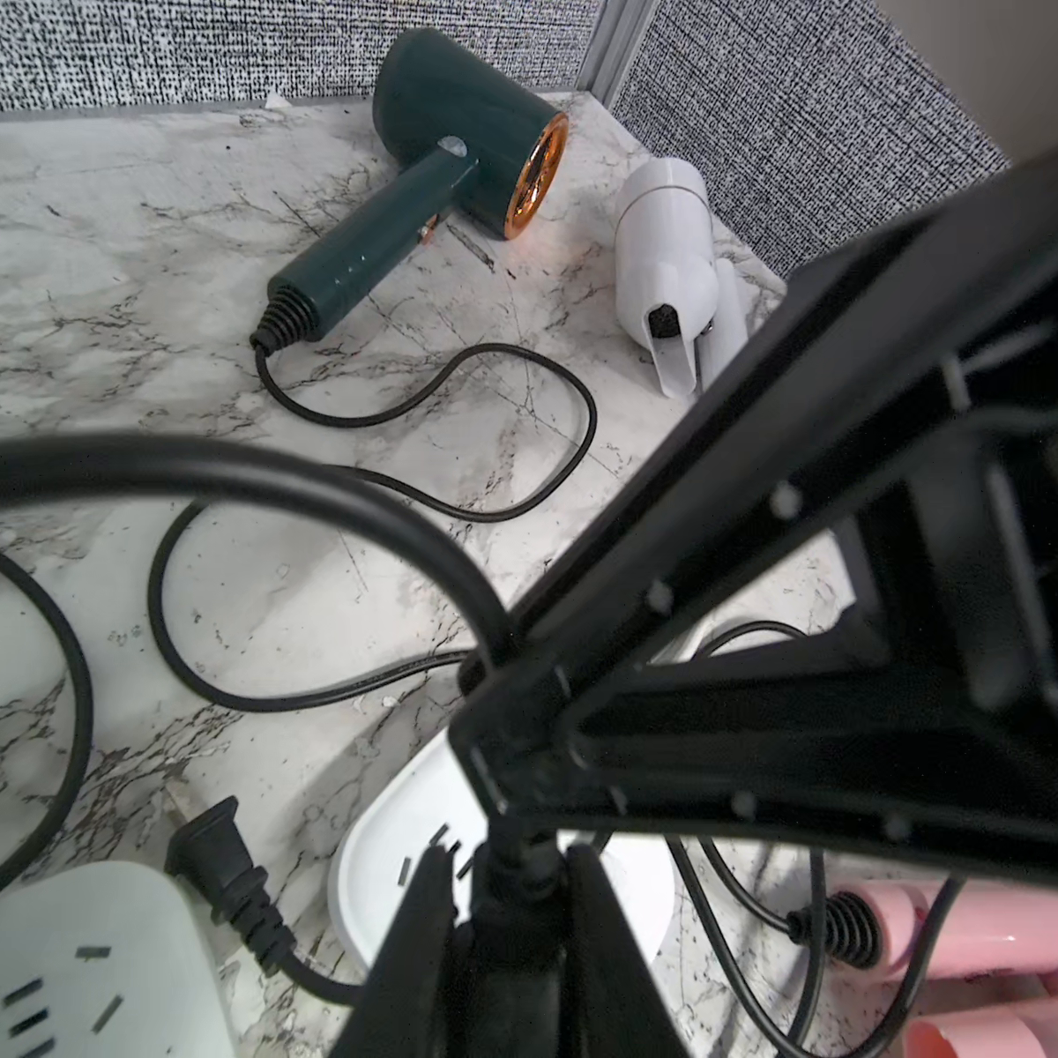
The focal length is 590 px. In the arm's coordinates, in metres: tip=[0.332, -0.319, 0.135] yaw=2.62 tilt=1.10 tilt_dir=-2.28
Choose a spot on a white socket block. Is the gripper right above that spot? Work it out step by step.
White socket block: at (391, 852)
Where the gripper would land: (495, 874)
Gap right in the image ≈ 0.002 m
Gap up in the image ≈ 0.015 m
Image right, in the arm's axes = (cos(yaw), sin(yaw)) = (cos(2.62), sin(2.62)) = (-0.867, 0.498)
Image up, in the arm's axes = (-sin(yaw), cos(yaw)) = (-0.498, -0.867)
Move = gap right × image right + gap up × image up = 0.002 × (-0.867, 0.498) + 0.015 × (-0.498, -0.867) = (-0.009, -0.012) m
Target = tip + move = (0.332, -0.319) + (-0.009, -0.012) = (0.323, -0.331) m
Distance to move = √((-0.009)² + (-0.012)²) = 0.015 m
Lined up (within 0.02 m)? 0.015 < 0.02, so yes
